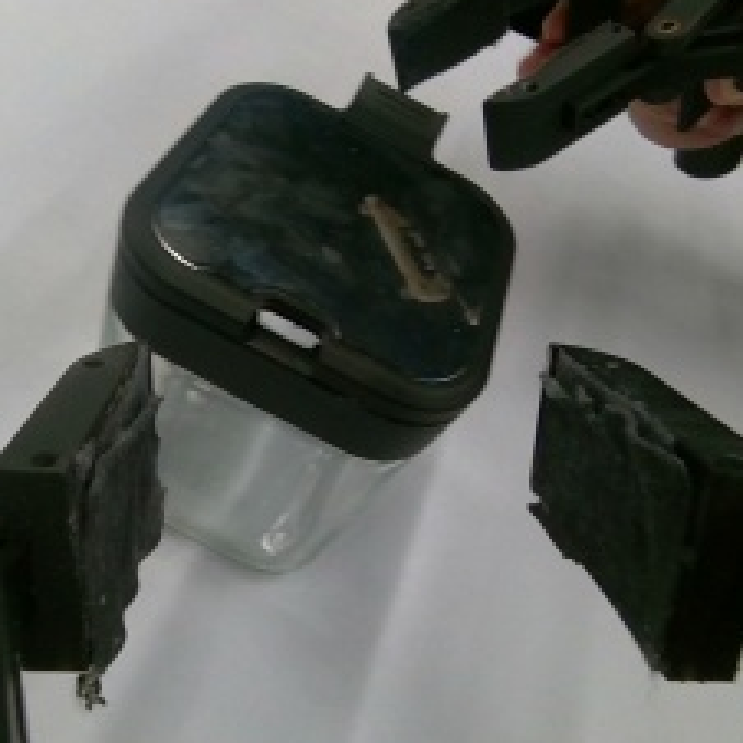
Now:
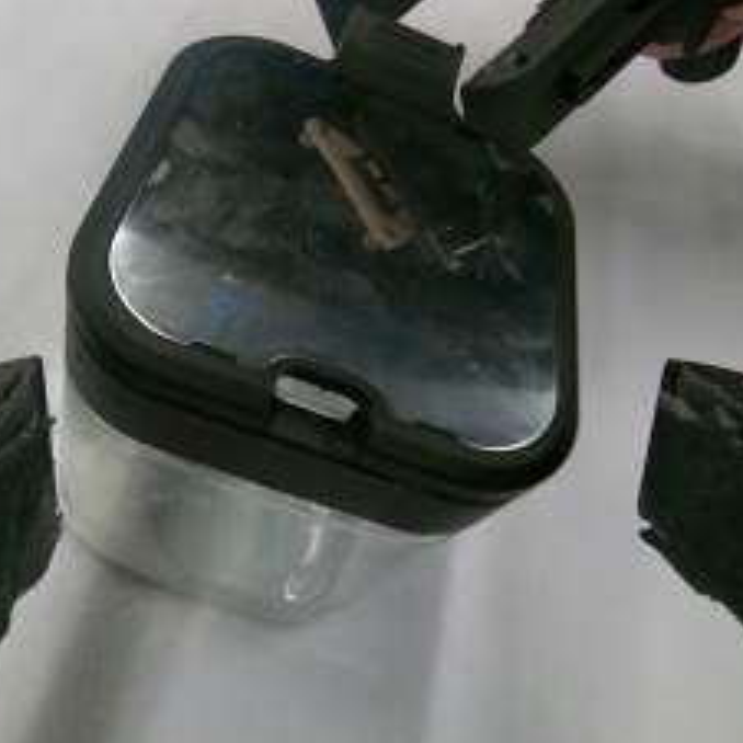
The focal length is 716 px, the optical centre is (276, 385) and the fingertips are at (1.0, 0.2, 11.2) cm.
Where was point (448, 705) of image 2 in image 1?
[387, 670]
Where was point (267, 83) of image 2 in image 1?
[289, 118]
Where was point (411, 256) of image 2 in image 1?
[376, 246]
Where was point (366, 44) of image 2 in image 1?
[372, 104]
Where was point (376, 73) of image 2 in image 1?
[375, 124]
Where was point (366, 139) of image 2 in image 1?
[358, 166]
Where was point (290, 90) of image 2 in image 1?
[305, 125]
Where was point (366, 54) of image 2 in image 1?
[370, 110]
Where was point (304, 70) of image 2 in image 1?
[318, 114]
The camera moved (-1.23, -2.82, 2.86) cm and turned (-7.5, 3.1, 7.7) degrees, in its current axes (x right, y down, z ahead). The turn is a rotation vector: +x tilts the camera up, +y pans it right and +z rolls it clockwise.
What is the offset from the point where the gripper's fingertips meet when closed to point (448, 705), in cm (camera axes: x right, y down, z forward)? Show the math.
Same point in image 1: (387, 670)
Lens distortion: small
Without the rotation = (387, 670) rotated by (7.5, -3.1, -7.7) degrees = (373, 551)
Disparity in y = 551 - 705 = -154 px
Pixels from centre = 551 - 385 = 166 px
Depth = (focal length * move down - pixels from centre * move ahead) / disparity = (716 * (-2.82) - 166 * 2.86) / (-154) = (-2019.12 - 474.76) / (-154) = -2493.88 / (-154) = 16.2 cm
Right of the camera = (x - centre x) * depth / focal length = (448 - 276) * 16.2 / 716 = 3.9 cm
Down from the camera = (y - centre y) * depth / focal length = (705 - 385) * 16.2 / 716 = 7.2 cm
Offset = (right, down, depth) - fingertips = (3.9, 7.2, 16.2) - (1.0, 0.2, 11.2) = (2.9, 7.0, 5.0) cm
Would the fingertips close on that exact spot? no
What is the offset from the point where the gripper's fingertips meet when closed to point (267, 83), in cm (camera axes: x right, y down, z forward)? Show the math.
Same point in image 1: (289, 118)
Lens distortion: small
Without the rotation = (289, 118) rotated by (7.5, -3.1, -7.7) degrees = (205, 8)
Disparity in y = 8 - 83 = -75 px
Pixels from centre = 8 - 385 = -377 px
Depth = (focal length * move down - pixels from centre * move ahead) / disparity = (716 * (-2.82) - (-377) * 2.86) / (-75) = (-2019.12 - (-1078.22)) / (-75) = -940.9 / (-75) = 12.5 cm
Right of the camera = (x - centre x) * depth / focal length = (267 - 276) * 12.5 / 716 = -0.2 cm
Down from the camera = (y - centre y) * depth / focal length = (83 - 385) * 12.5 / 716 = -5.3 cm
Offset = (right, down, depth) - fingertips = (-0.2, -5.3, 12.5) - (1.0, 0.2, 11.2) = (-1.2, -5.5, 1.3) cm
Would the fingertips close on that exact spot? no
